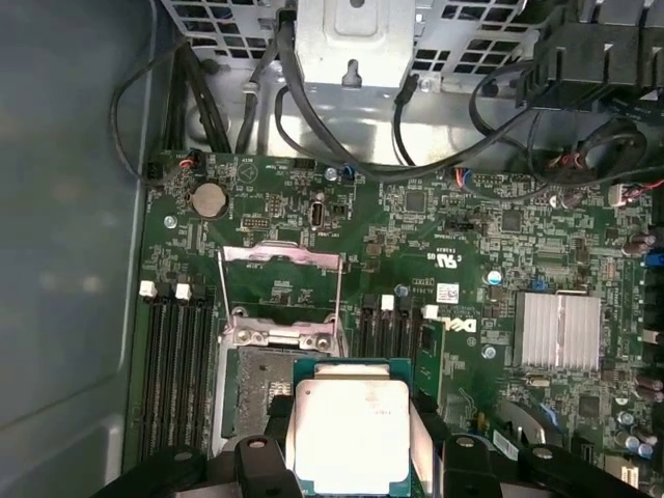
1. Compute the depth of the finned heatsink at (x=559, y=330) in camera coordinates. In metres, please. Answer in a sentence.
The range from the camera to the finned heatsink at (x=559, y=330) is 0.231 m.
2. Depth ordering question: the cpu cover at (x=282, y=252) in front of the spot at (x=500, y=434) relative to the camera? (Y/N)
N.
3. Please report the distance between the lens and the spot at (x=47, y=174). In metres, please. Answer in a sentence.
From the lens, the spot at (x=47, y=174) is about 0.167 m away.
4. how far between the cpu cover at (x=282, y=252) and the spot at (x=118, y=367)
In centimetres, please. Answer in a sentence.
In the real scene, the cpu cover at (x=282, y=252) and the spot at (x=118, y=367) are separated by 11.5 cm, point to point.
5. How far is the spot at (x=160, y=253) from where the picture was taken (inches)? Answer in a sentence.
The distance from the camera to the spot at (x=160, y=253) is 9.7 in.
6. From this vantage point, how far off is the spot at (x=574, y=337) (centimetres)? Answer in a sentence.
The distance between the lens and the spot at (x=574, y=337) is 23.0 cm.
